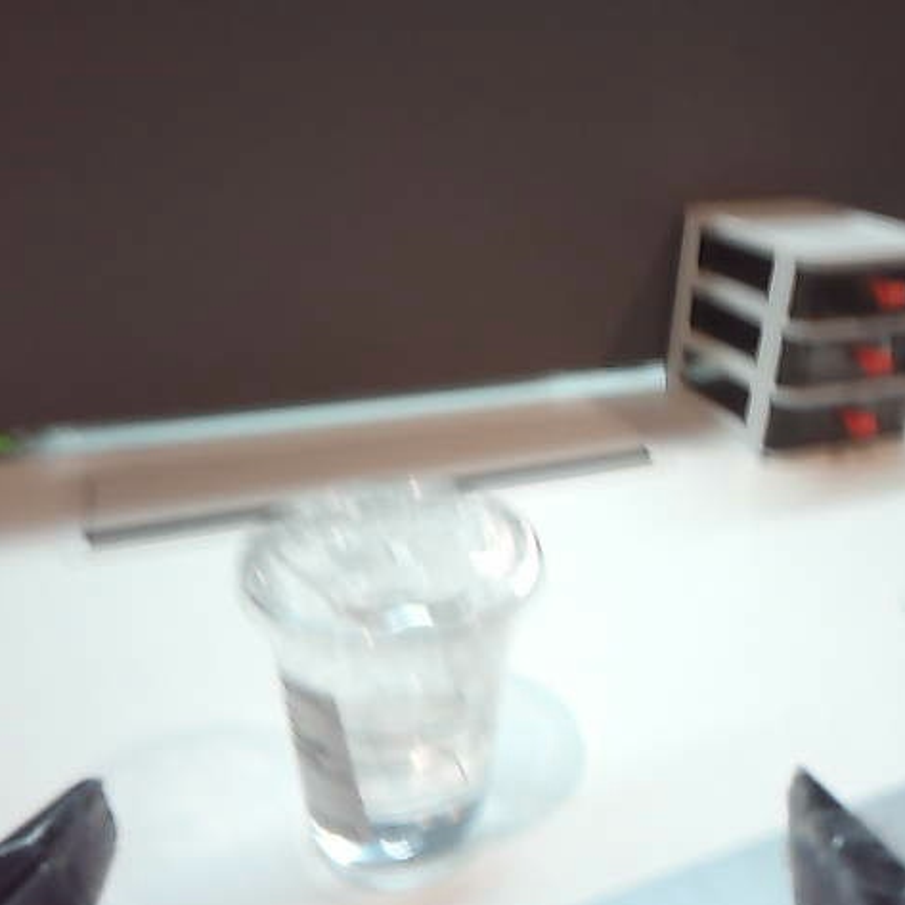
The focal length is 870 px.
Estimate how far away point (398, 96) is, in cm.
57.5
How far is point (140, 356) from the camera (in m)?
0.592
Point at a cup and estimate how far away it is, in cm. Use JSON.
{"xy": [389, 685], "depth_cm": 25.3}
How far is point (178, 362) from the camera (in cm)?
60.2
